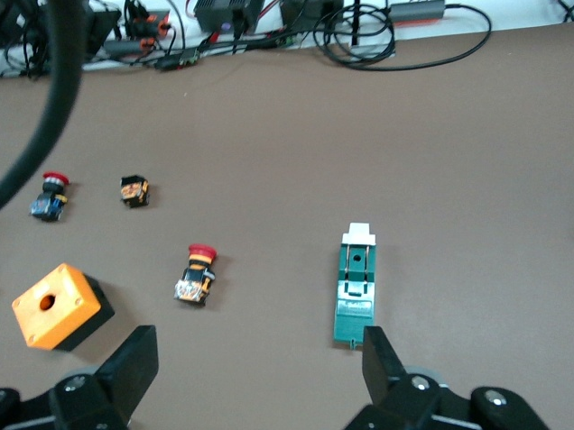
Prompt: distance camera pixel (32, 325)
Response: ~41.7cm

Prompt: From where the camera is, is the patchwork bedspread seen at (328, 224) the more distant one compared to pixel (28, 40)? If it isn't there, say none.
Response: none

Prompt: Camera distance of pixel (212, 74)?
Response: ~67.7cm

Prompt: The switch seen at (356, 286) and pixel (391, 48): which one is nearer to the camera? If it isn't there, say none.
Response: the switch seen at (356, 286)

